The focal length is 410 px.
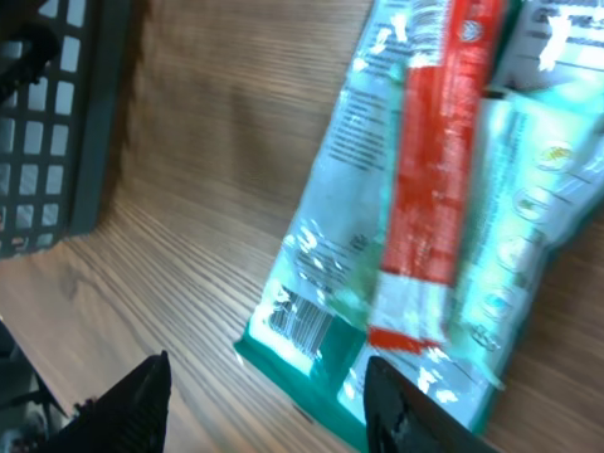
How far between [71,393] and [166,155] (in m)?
0.329

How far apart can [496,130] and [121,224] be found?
0.331m

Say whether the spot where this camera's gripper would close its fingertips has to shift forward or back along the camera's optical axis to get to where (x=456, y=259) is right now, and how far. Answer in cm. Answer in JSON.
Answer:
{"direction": "forward", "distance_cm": 6.9}

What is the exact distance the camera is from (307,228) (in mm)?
232

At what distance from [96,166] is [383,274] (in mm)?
316

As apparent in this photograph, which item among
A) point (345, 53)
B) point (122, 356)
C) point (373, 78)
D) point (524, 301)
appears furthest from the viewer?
point (122, 356)

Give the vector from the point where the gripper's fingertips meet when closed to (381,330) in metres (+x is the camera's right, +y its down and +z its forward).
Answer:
(0.042, 0.009, 0.081)

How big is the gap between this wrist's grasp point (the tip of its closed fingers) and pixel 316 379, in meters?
0.155

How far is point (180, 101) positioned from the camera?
31.9cm

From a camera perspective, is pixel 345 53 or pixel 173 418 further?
pixel 173 418

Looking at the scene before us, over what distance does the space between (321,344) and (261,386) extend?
0.079 m

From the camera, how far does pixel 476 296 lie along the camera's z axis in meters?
0.162

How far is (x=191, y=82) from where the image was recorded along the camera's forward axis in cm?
31.1

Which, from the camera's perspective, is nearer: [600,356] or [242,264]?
[600,356]

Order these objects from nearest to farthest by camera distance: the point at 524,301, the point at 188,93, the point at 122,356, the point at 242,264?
the point at 524,301 < the point at 242,264 < the point at 188,93 < the point at 122,356

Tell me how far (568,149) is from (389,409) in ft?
0.410

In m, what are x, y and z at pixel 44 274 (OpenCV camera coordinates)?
(-0.325, 0.061, 0.486)

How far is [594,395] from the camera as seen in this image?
0.178 metres

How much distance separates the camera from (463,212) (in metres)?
0.161

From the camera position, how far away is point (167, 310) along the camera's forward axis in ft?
1.121

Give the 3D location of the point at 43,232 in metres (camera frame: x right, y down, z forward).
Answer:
(-0.240, 0.005, 0.357)

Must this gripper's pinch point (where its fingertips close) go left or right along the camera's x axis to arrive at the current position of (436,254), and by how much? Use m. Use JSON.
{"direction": "right", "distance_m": 0.060}

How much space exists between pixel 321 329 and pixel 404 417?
0.166 metres

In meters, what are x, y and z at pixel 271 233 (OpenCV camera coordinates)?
(-0.021, 0.005, 0.272)

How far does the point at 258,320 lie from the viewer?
25.6 cm

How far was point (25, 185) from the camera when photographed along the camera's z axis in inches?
12.88

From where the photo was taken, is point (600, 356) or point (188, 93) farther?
point (188, 93)
